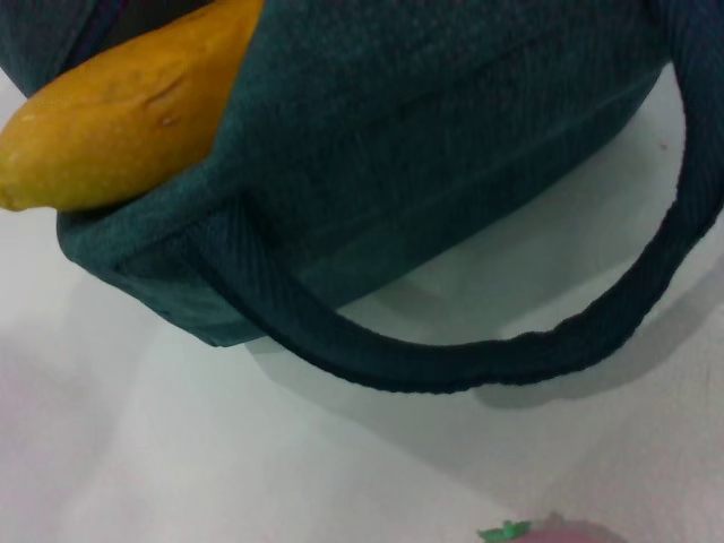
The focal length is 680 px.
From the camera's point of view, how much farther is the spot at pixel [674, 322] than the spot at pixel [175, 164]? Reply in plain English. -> The spot at pixel [674, 322] is farther from the camera than the spot at pixel [175, 164] by 3.1 inches.
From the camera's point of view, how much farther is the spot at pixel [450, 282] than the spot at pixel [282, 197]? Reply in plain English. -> The spot at pixel [450, 282] is farther from the camera than the spot at pixel [282, 197] by 5.1 inches.
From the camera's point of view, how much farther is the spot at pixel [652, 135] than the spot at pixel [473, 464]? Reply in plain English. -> The spot at pixel [652, 135] is farther from the camera than the spot at pixel [473, 464] by 1.5 inches.
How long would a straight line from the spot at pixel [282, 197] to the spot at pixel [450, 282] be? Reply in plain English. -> Going straight from the spot at pixel [282, 197] to the spot at pixel [450, 282] covers 5.6 inches.
